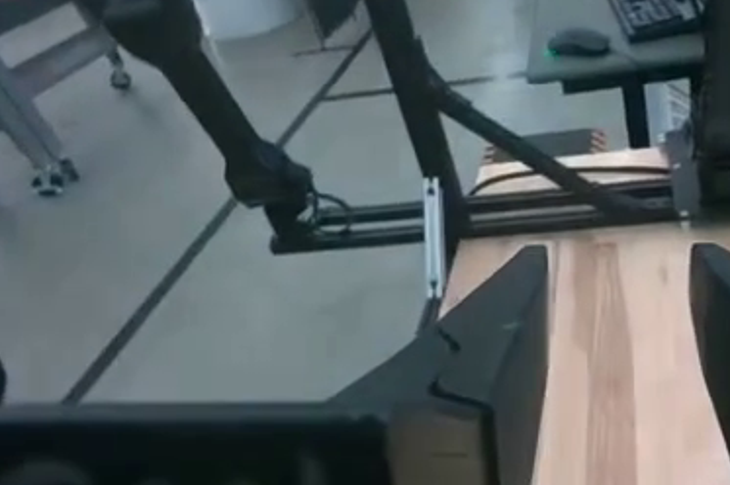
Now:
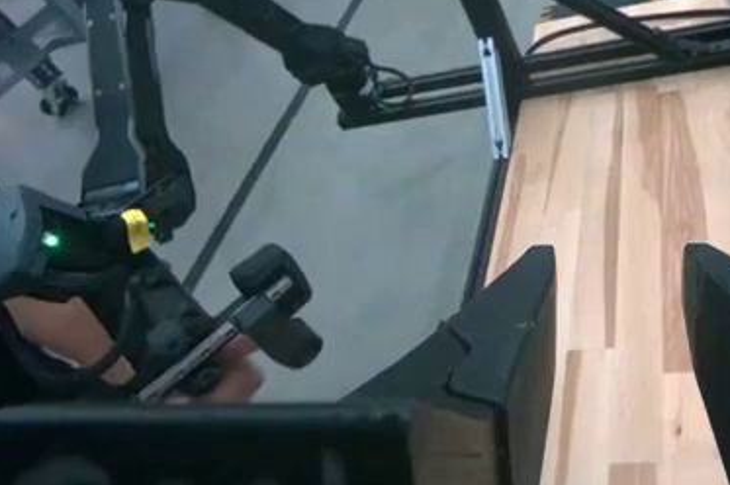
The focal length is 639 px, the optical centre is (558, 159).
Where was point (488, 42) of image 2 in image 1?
[433, 181]
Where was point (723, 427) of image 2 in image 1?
on the gripper
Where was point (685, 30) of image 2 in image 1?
[622, 185]
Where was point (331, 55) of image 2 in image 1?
[277, 173]
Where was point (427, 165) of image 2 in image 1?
[354, 289]
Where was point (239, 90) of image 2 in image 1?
[164, 195]
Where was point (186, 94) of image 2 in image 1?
[105, 194]
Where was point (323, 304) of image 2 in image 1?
hidden
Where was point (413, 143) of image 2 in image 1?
[342, 266]
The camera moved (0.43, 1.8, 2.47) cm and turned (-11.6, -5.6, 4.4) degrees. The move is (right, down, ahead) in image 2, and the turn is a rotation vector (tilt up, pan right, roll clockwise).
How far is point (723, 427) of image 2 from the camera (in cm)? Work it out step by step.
Same point in image 1: it moves with the camera, so can't triangulate
Estimated depth ≈ 8.5 cm
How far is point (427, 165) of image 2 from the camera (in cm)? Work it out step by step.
Same point in image 1: (354, 289)
Lens distortion: small
Without the rotation = (354, 289) rotated by (11.6, 5.6, -4.4) degrees = (430, 168)
Parallax in x = 430 − 427 = 3 px, too small to triangulate
Estimated depth ≈ 233.3 cm
